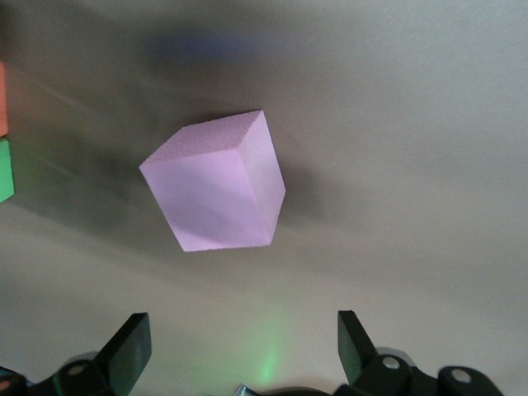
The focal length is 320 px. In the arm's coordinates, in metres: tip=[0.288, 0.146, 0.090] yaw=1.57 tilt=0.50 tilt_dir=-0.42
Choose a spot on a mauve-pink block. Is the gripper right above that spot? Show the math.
Mauve-pink block: at (216, 186)
Spot straight below the gripper: (277, 212)
Offset right in the image ≈ -0.023 m
Offset up in the image ≈ 0.054 m
Image right, in the arm's axes = (cos(yaw), sin(yaw)) = (cos(1.57), sin(1.57)) = (0.001, 1.000)
Image up, in the arm's axes = (-sin(yaw), cos(yaw)) = (-1.000, 0.001)
Move = offset right × image right + offset up × image up = -0.023 × (0.001, 1.000) + 0.054 × (-1.000, 0.001) = (-0.054, -0.023) m
Goal = tip + move = (0.288, 0.146) + (-0.054, -0.023) = (0.234, 0.123) m
Length of the move = √((-0.054)² + (-0.023)²) = 0.059 m
Lined up (within 0.02 m)? 0.059 ≥ 0.02, so no
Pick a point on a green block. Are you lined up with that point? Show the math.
Green block: at (5, 169)
Spot straight below the gripper: (277, 212)
Offset right in the image ≈ -0.233 m
Offset up in the image ≈ 0.016 m
Image right, in the arm's axes = (cos(yaw), sin(yaw)) = (cos(1.57), sin(1.57)) = (0.001, 1.000)
Image up, in the arm's axes = (-sin(yaw), cos(yaw)) = (-1.000, 0.001)
Move = offset right × image right + offset up × image up = -0.233 × (0.001, 1.000) + 0.016 × (-1.000, 0.001) = (-0.016, -0.233) m
Goal = tip + move = (0.288, 0.146) + (-0.016, -0.233) = (0.272, -0.087) m
Length of the move = √((-0.016)² + (-0.233)²) = 0.234 m
Lined up (within 0.02 m)? 0.234 ≥ 0.02, so no
